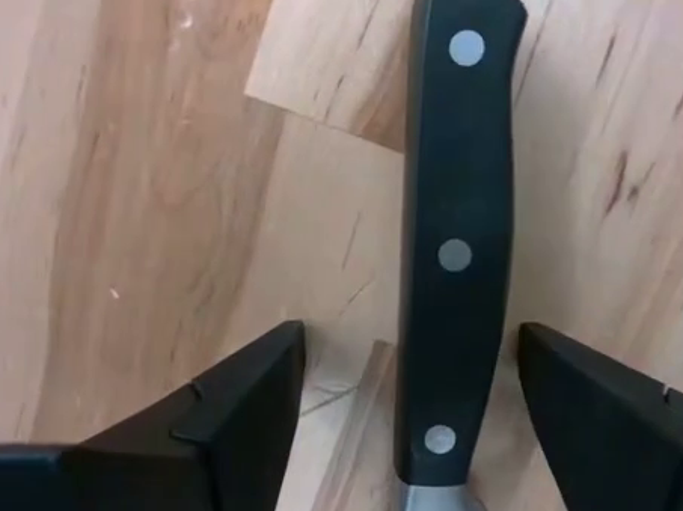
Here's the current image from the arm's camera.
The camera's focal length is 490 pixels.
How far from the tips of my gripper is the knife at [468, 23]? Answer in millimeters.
67 mm.
